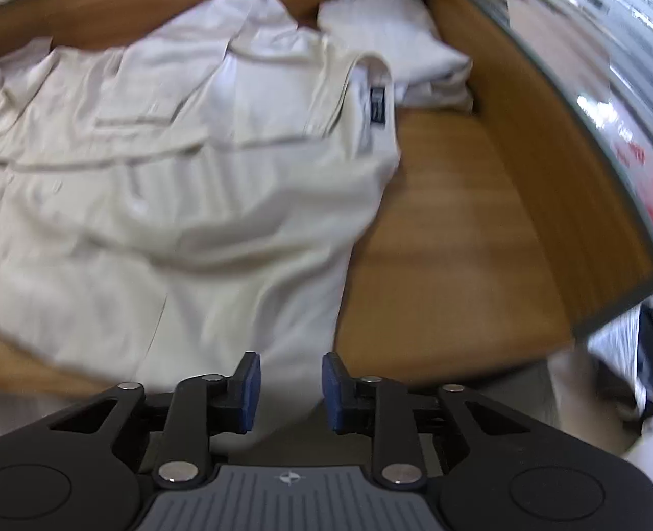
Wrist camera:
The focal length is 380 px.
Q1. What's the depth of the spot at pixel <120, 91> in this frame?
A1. Approximately 16.2 in

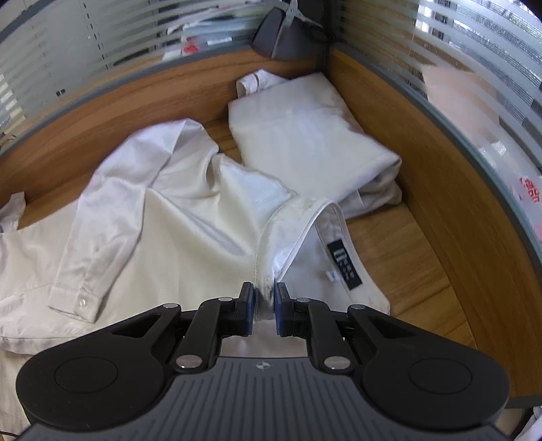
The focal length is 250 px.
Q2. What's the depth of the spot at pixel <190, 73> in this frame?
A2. Approximately 12.7 in

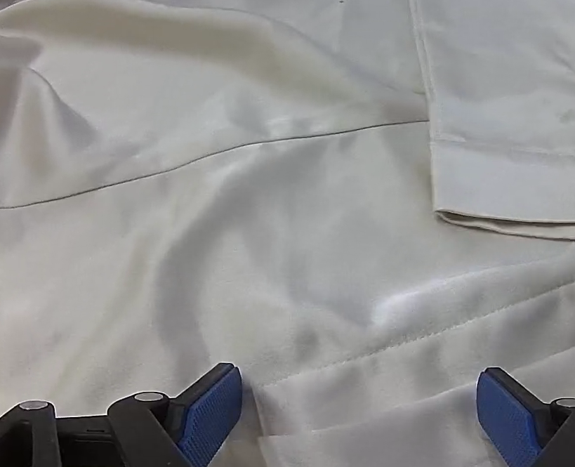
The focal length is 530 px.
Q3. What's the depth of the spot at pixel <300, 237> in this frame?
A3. Approximately 7.4 in

